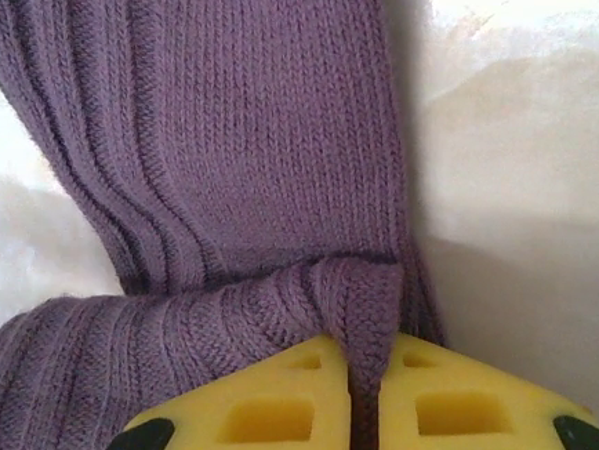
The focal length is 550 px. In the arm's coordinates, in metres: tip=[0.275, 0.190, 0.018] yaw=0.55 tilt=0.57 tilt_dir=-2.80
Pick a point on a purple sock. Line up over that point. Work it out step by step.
Purple sock: pixel (218, 95)
Going straight down, the gripper lands at: (389, 329)
Offset right in the image ~ -0.027 m
Offset up in the image ~ 0.045 m
Image right, in the arm's axes = (cos(yaw), sin(yaw)) = (cos(0.55), sin(0.55)) = (0.853, 0.523)
Image up, in the arm's axes = (-sin(yaw), cos(yaw)) = (-0.523, 0.853)
Move = offset right * image right + offset up * image up = -0.027 * (0.853, 0.523) + 0.045 * (-0.523, 0.853) = (-0.047, 0.024) m
Target = tip + move = (0.275, 0.190) + (-0.047, 0.024) = (0.228, 0.214) m
Distance to move = sqrt((-0.047)**2 + 0.024**2) = 0.053 m
Lined up to begin with (within 0.02 m)? 0.053 >= 0.02, so no
